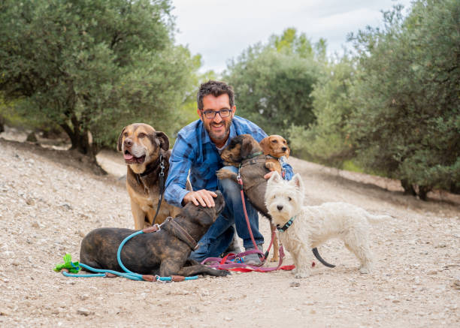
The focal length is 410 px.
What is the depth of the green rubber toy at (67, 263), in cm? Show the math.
Edges: (53, 269), (80, 269)
Physical size ≈ 30.4 cm
Size in the image = 80 − 53 = 27 px
Distance from the camera = focal length × physical size / size in the image = 410 × 30.4 / 27 = 461.6 cm
